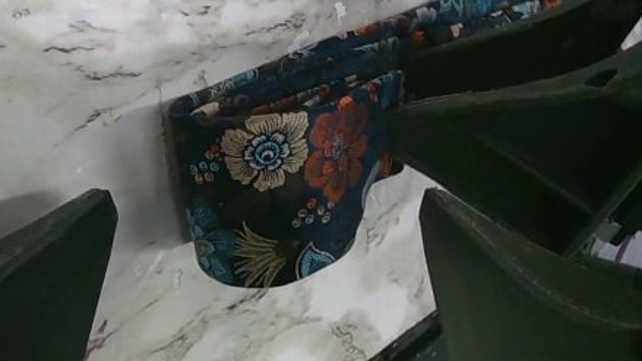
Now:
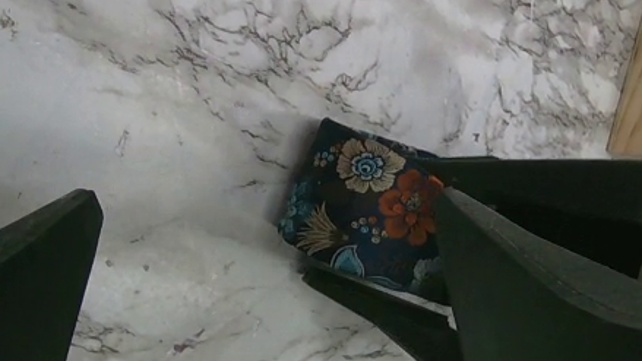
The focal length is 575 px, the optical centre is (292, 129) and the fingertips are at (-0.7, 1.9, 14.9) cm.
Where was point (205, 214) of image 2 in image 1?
[39, 188]
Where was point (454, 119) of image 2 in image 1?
out of view
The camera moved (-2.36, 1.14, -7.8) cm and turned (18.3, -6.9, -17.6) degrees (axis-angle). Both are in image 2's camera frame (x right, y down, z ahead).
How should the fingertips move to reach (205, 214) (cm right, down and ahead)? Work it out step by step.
Same point in image 1: (39, 188)
Lens distortion: small
With the camera's turn undone = (39, 188) rotated by (-18.3, 6.9, 17.6) degrees = (70, 302)
Shift in x = 70 - 205 = -135 px
Pixels from centre = 70 - 292 = -222 px
Depth = (focal length × move right - pixels from centre × move ahead) / shift = (575 × (-2.36) - (-222) × (-7.8)) / (-135) = (-1357 - 1731.6) / (-135) = -3088.6 / (-135) = 22.9 cm
Right of the camera = (x - centre x) × depth / focal length = (205 - 292) × 22.9 / 575 = -3.5 cm
Down from the camera = (y - centre y) × depth / focal length = (214 - 129) × 22.9 / 575 = 3.4 cm
Offset = (right, down, depth) - fingertips = (-3.5, 3.4, 22.9) - (-0.7, 1.9, 14.9) = (-2.8, 1.5, 8.0) cm
Between the fingers? no
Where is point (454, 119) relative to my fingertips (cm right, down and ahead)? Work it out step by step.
Same point in image 1: out of view, so can't triangulate
Estimated depth ≈ 32.0 cm
Right of the camera = (x - centre x) × depth / focal length = (454 - 292) × 32.0 / 575 = 9.0 cm
Down from the camera = (y - centre y) × depth / focal length = (119 - 129) × 32.0 / 575 = -0.6 cm
Offset = (right, down, depth) - fingertips = (9.0, -0.6, 32.0) - (-0.7, 1.9, 14.9) = (9.7, -2.5, 17.1) cm
Between the fingers? no
